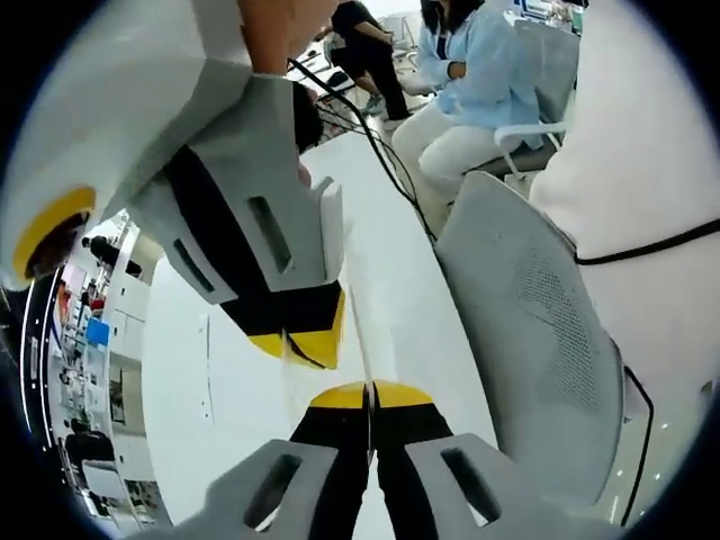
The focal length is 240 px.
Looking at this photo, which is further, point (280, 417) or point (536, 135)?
point (536, 135)

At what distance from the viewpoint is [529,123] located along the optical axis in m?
0.543

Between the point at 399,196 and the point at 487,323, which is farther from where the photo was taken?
the point at 399,196

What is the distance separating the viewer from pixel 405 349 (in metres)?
0.341

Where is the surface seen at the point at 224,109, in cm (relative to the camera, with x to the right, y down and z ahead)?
(-3.1, -3.5, 3.6)

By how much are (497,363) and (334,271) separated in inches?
12.25

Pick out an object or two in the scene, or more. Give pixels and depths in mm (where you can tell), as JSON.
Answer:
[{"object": "clear zip bag", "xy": [358, 326]}, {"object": "white table", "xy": [394, 248], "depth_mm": 422}, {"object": "grey mesh chair", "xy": [529, 326]}]

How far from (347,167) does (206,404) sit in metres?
0.701

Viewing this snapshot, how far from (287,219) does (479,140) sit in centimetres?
80.8

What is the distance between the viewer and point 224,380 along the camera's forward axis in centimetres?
42.7

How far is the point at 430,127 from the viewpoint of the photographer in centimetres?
81.2

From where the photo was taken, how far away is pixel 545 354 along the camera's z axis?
0.683 ft

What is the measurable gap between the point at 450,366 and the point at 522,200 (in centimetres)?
23.8

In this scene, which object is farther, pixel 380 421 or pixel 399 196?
pixel 399 196

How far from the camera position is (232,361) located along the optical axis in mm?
441

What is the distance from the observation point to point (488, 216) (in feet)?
0.855

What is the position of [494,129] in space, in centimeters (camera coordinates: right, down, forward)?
(41.0, -45.5, 59.2)

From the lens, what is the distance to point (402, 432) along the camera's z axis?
60 millimetres
